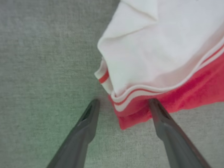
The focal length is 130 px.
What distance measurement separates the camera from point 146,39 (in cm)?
8.8

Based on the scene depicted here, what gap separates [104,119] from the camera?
0.342 ft

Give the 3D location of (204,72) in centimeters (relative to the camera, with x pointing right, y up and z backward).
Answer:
(7.6, 1.0, -9.7)

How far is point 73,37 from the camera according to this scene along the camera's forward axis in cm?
9.3

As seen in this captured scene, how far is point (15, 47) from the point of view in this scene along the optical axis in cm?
9.1

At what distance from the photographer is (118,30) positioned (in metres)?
0.085

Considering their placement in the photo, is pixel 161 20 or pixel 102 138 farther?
pixel 102 138

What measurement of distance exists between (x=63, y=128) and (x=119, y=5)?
0.101m

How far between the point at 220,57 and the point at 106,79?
0.314 feet

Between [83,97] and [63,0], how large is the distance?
0.230 feet

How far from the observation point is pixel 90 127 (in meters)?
0.079

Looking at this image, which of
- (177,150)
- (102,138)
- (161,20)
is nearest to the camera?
(177,150)

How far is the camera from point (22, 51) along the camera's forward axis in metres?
0.092

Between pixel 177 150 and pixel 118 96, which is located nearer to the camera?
pixel 177 150

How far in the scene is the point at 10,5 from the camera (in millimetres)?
88

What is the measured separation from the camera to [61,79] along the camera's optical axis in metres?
0.096

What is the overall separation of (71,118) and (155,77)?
72 millimetres

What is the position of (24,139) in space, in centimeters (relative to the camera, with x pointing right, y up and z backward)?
(-6.8, -4.3, -10.2)

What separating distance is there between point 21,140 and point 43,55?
0.068 m

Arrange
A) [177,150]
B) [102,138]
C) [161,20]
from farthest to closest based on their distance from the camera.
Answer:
[102,138] → [161,20] → [177,150]

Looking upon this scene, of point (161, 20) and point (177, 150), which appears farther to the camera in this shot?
point (161, 20)

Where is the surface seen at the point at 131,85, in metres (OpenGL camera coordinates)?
(0.014, -0.001, -0.092)

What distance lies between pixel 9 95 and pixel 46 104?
0.085ft
